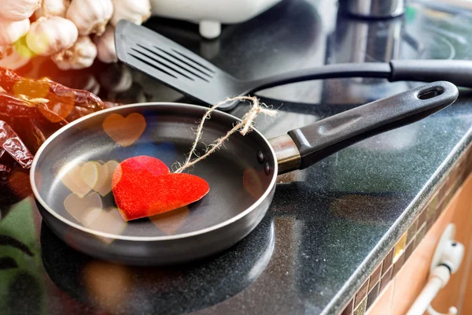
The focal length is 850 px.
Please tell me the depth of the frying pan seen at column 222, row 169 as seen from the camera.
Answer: 71.0 cm.
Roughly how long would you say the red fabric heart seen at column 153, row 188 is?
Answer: 7.5 cm.
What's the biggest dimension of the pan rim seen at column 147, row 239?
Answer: 16.6 cm.
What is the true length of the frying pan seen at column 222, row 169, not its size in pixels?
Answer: 34.5 cm.
